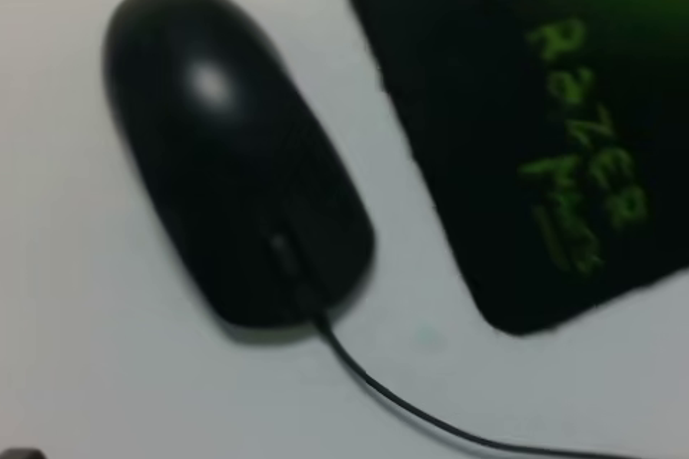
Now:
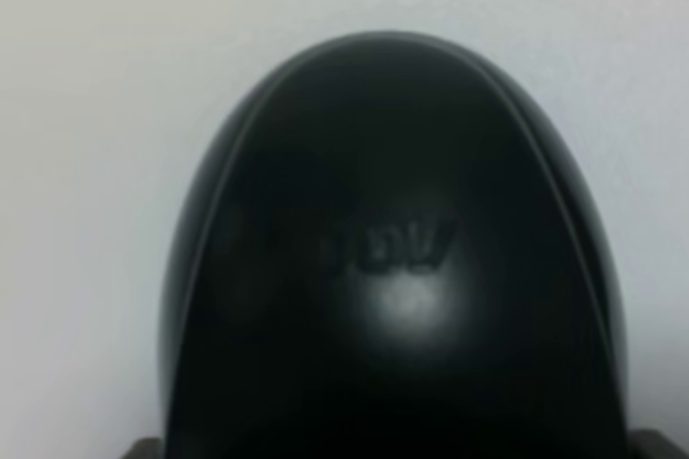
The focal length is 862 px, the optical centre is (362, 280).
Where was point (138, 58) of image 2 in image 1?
[87, 29]
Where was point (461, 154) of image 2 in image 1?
[209, 6]
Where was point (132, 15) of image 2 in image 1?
[80, 13]
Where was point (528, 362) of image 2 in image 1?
[255, 64]
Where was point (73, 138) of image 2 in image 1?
[71, 68]
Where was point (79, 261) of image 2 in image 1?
[87, 120]
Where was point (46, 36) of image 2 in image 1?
[50, 32]
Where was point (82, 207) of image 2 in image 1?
[82, 96]
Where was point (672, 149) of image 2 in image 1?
out of view
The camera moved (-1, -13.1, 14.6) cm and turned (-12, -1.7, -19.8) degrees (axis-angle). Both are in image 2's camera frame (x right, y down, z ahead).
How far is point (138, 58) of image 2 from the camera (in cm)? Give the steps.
In image 1: (87, 29)
Lens distortion: small
With the camera's turn undone = (87, 29) rotated by (12, 1.7, 19.8) degrees = (231, -261)
Parallax in y = -261 - 58 = -319 px
Pixels from centre = -261 - 280 = -541 px
Depth = (focal length * move down - pixels from centre * move ahead) / parallax = (862 * (-13.1) - (-541) * 14.6) / (-319) = (-11292.2 - (-7898.6)) / (-319) = -3393.6 / (-319) = 10.6 cm
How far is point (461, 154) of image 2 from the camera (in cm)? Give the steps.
In image 1: (209, 6)
Lens distortion: small
With the camera's turn undone = (209, 6) rotated by (12, 1.7, 19.8) degrees = (365, -242)
Parallax in y = -242 - 154 = -396 px
Pixels from centre = -242 - 280 = -522 px
Depth = (focal length * move down - pixels from centre * move ahead) / parallax = (862 * (-13.1) - (-522) * 14.6) / (-396) = (-11292.2 - (-7621.2)) / (-396) = -3671 / (-396) = 9.3 cm
